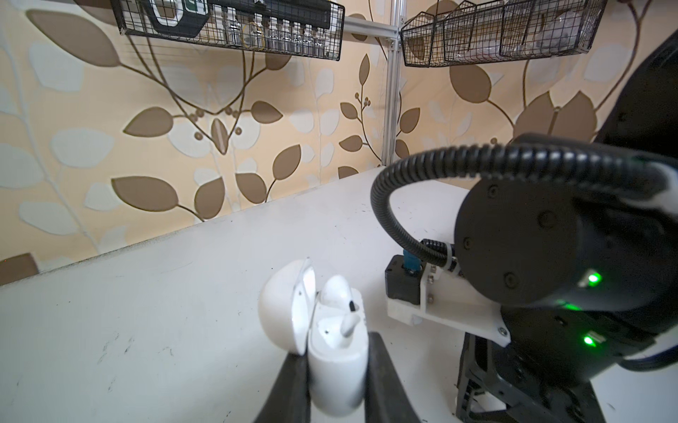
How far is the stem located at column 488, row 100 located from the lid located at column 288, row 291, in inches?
30.9 in.
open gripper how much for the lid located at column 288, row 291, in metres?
0.019 m.
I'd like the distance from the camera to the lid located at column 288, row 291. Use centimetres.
8.3 cm.
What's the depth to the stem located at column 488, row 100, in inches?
25.9 in.
